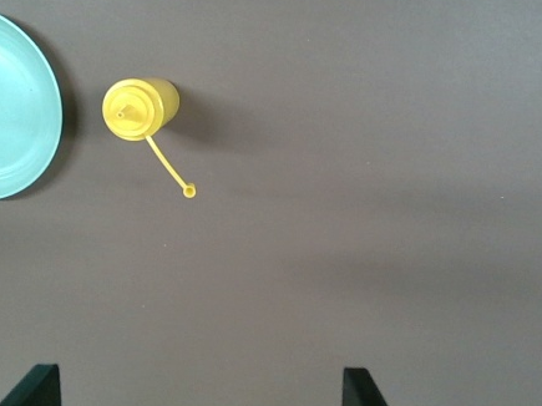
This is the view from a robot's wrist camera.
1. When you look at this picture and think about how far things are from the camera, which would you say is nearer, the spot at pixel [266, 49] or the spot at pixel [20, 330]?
That would be the spot at pixel [266, 49].
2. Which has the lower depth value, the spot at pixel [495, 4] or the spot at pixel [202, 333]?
Going with the spot at pixel [495, 4].
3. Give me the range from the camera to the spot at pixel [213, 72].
Maybe 19.4 inches.
